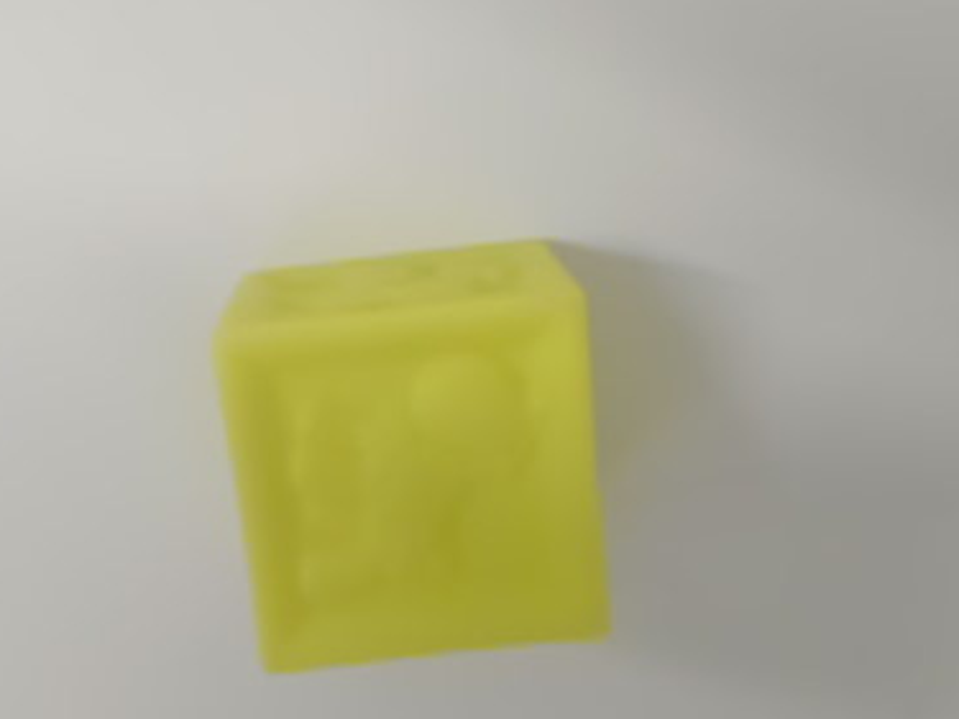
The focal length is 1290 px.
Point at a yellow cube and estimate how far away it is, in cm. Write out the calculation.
Location: (407, 395)
Opposite edges: (236, 474), (592, 436)
Apparent size = sqrt((592 - 236)^2 + (474 - 436)^2) = 358 px
Actual size ≈ 5.2 cm
Depth = focal length * actual size / apparent size = 1290 * 5.2 / 358 = 18.7 cm
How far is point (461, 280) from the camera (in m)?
0.201
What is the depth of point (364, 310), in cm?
18.7
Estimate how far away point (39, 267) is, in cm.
23.3
